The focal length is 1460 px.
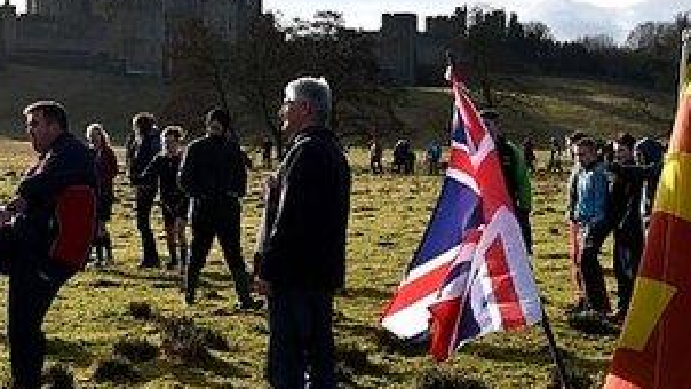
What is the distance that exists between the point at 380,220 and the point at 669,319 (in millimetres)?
25604

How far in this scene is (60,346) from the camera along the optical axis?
14.5m

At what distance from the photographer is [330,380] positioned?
941 cm

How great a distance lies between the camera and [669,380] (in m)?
5.98

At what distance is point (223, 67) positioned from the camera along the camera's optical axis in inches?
3041

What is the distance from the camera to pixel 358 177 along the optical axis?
54438 millimetres

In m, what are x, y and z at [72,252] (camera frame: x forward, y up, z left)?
(10.78, -0.43, 2.05)

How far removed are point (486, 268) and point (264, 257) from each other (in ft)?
4.82

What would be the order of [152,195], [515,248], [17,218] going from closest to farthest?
[515,248], [17,218], [152,195]

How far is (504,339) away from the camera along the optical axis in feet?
48.7

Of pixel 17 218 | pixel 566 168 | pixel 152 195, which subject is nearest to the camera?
pixel 17 218

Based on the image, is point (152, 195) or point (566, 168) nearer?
point (152, 195)

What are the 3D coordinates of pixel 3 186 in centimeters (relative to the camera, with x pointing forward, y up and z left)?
(4486, 27, 1068)

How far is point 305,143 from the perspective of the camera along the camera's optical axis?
362 inches

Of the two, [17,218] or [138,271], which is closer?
[17,218]

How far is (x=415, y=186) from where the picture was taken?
4689 cm

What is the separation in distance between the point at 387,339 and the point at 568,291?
501 centimetres

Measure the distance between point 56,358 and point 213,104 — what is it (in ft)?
203

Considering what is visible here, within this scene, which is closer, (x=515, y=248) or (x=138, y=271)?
(x=515, y=248)

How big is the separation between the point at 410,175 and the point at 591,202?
40499mm

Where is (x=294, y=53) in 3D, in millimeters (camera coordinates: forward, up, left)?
(69539, 6662, 2462)

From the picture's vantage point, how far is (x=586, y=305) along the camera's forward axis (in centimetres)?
1678

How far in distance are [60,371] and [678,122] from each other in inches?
278
